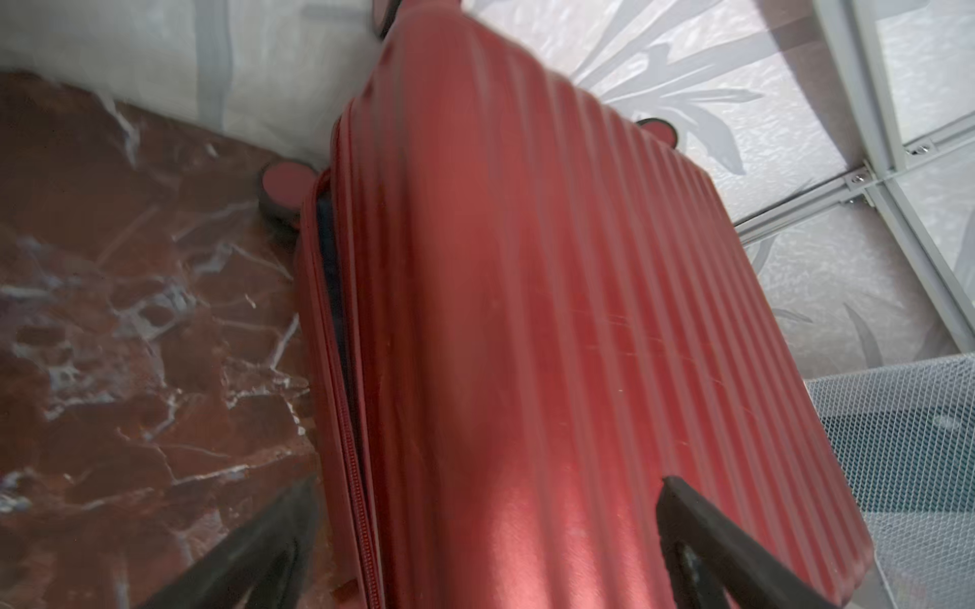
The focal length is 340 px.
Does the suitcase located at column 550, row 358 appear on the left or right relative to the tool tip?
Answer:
Right.
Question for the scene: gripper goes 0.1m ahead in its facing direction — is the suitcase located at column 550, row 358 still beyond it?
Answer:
No.
